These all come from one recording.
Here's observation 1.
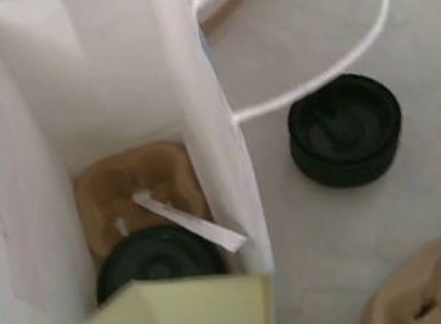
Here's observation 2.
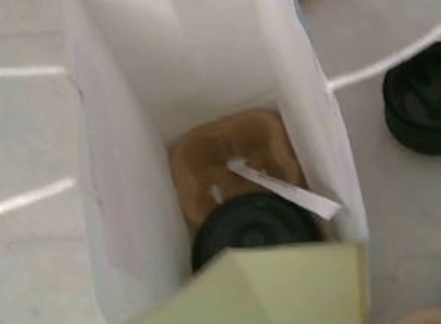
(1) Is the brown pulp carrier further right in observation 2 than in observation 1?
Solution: Yes
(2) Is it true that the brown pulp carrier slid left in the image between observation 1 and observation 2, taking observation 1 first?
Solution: No
